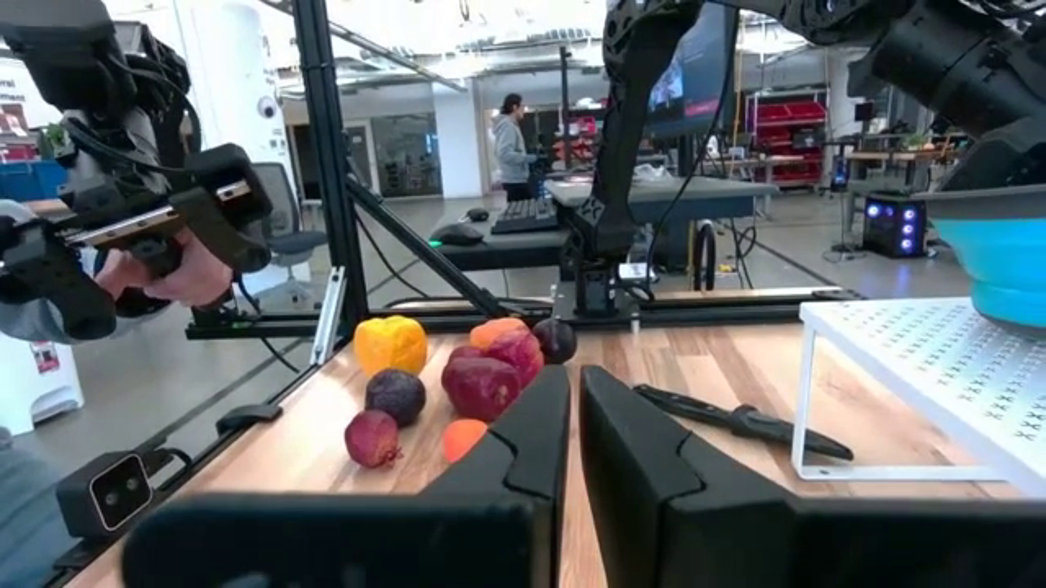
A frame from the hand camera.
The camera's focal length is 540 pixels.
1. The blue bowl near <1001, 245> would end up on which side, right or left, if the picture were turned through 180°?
left
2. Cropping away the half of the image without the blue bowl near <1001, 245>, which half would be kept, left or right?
right
